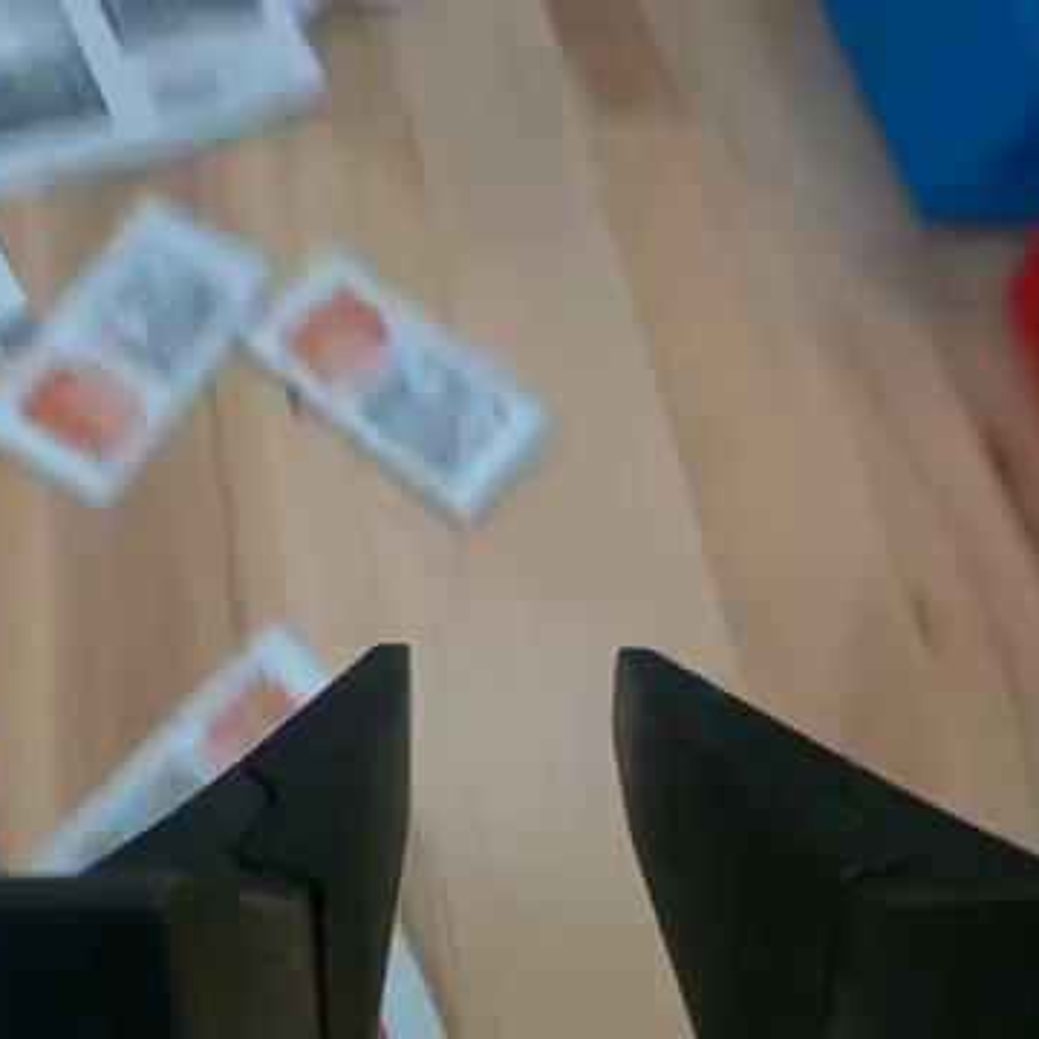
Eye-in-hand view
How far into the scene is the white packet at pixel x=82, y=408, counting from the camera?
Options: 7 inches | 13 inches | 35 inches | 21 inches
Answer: 7 inches
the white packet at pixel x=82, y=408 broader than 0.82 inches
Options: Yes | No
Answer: Yes
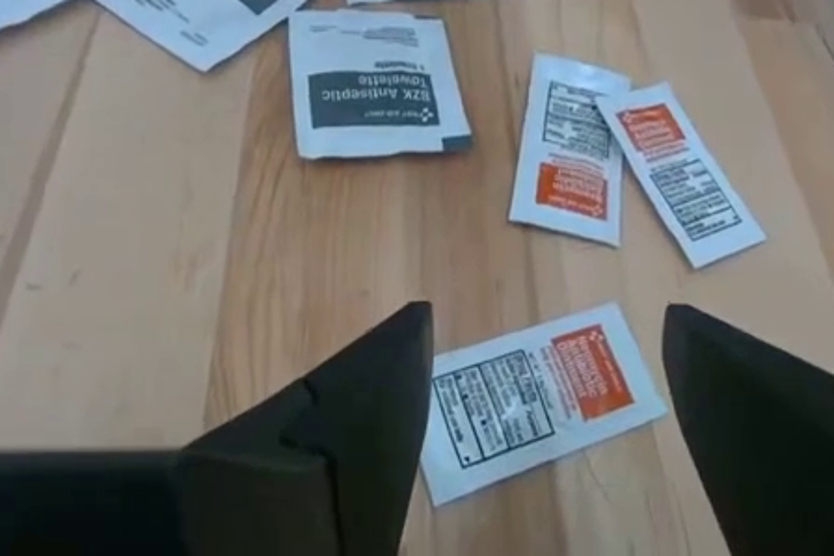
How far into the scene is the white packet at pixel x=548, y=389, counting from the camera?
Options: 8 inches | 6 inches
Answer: 6 inches
